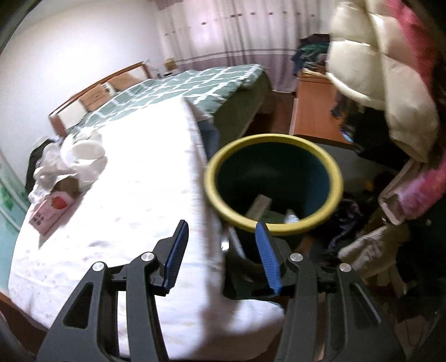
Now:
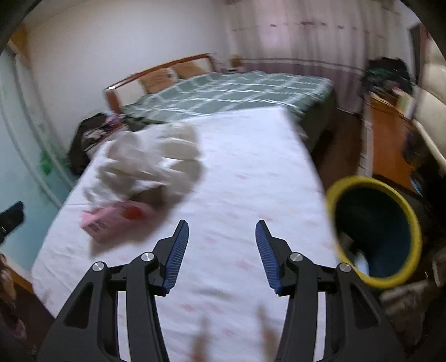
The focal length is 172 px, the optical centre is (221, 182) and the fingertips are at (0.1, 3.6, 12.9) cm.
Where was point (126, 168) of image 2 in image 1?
[50, 169]
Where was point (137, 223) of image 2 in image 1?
[63, 211]
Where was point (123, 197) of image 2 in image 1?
[51, 190]
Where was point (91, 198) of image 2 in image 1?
[33, 200]
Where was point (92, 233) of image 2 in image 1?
[37, 227]
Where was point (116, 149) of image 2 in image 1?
[44, 157]
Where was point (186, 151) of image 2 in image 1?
[96, 150]
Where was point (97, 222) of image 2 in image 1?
[38, 215]
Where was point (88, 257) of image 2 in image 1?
[38, 250]
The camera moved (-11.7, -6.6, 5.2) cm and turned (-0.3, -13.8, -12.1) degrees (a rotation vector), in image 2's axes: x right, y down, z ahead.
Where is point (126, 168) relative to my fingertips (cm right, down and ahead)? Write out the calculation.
In image 1: (50, 169)
Lens distortion: too large to triangulate
Depth by eye ≈ 20.6 cm
Right of the camera ≈ -12.9 cm
Down from the camera ≈ -1.8 cm
From the fingertips = (right, down, depth) - fingertips = (-12.9, -1.8, 20.6) - (0.1, 3.6, 12.9) = (-13.0, -5.4, 7.7) cm
Between the fingers? no
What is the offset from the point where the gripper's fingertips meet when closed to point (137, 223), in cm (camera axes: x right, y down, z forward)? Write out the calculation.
In image 1: (63, 211)
Lens distortion: too large to triangulate
Depth by eye ≈ 24.1 cm
Right of the camera ≈ -13.2 cm
Down from the camera ≈ 6.4 cm
From the fingertips = (right, down, depth) - fingertips = (-13.2, 6.4, 24.1) - (0.1, 3.6, 12.9) = (-13.3, 2.8, 11.2) cm
Between the fingers? no
